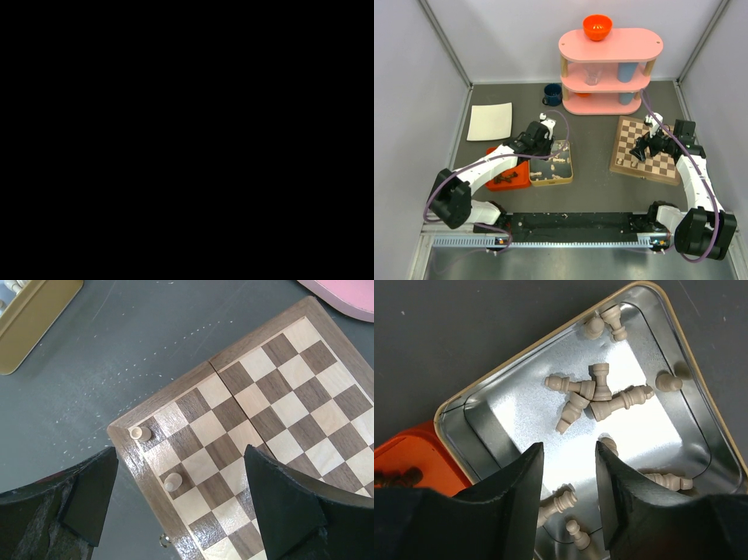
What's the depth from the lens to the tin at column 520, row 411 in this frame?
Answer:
21.8 centimeters or so.
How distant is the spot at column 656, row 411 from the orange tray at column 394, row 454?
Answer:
About 25.1 centimeters apart.
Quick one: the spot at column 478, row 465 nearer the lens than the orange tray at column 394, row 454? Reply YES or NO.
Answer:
YES
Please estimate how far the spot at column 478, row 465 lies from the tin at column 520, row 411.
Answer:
My estimate is 5.9 centimeters.
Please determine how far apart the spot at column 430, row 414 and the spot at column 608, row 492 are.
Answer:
About 19.4 centimeters apart.
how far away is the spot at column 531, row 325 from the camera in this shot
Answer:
Close to 20.5 centimeters.
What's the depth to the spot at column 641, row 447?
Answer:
It's roughly 22.5 centimeters from the lens.
